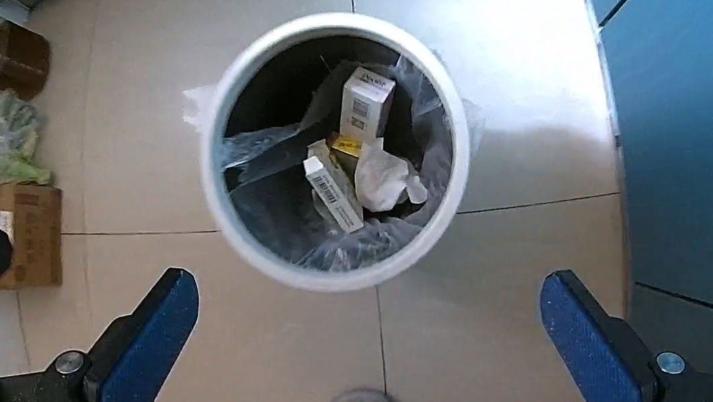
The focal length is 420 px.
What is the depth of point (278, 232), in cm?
40.0
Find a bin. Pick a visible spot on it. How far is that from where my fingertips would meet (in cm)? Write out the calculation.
Where the fingertips would meet: at (371, 267), depth ≈ 12.9 cm
Bin: at (271, 83), depth ≈ 39.2 cm
Forward = object depth - fingertip depth = 39.2 - 12.9 = 26.3 cm
Right of the fingertips ≈ -9.4 cm
Down from the fingertips ≈ -10.2 cm
Distance = √(forward² + right² + down²) = √(26.3² + (-9.4)² + (-10.2)²) = 29.7 cm
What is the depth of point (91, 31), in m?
0.712
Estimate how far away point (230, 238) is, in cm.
35.9
